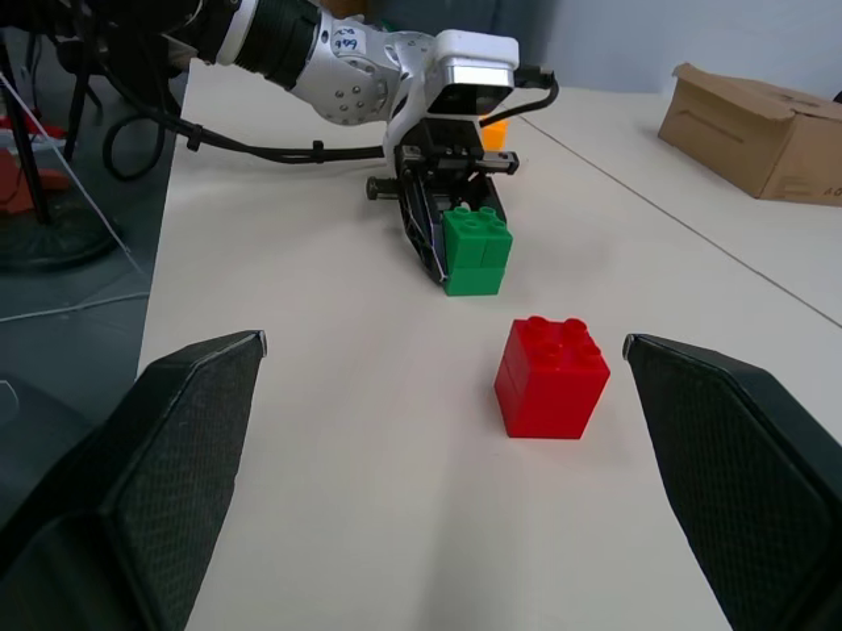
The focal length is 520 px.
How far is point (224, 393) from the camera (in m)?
0.081
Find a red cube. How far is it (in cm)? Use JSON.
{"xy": [553, 375], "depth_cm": 18.8}
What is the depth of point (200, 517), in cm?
7.1
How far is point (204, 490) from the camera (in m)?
0.072
